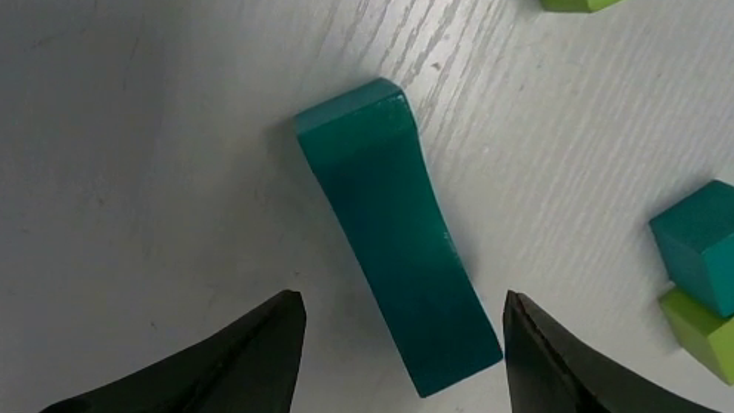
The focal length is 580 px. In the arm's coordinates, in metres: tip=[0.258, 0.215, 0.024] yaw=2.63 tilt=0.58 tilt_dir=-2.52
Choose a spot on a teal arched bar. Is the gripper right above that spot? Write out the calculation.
Teal arched bar: at (389, 218)
Where the gripper would land: (402, 305)
Offset right in the image ≈ -0.003 m
Offset up in the image ≈ 0.025 m
Image right, in the arm's axes = (cos(yaw), sin(yaw)) = (cos(2.63), sin(2.63)) = (-0.872, 0.490)
Image up, in the arm's axes = (-sin(yaw), cos(yaw)) = (-0.490, -0.872)
Move = offset right · image right + offset up · image up = -0.003 · (-0.872, 0.490) + 0.025 · (-0.490, -0.872) = (-0.010, -0.023) m
Target = tip + move = (0.258, 0.215) + (-0.010, -0.023) = (0.248, 0.192) m
Length of the move = √((-0.010)² + (-0.023)²) = 0.025 m
Lined up (within 0.02 m)? 0.025 ≥ 0.02, so no
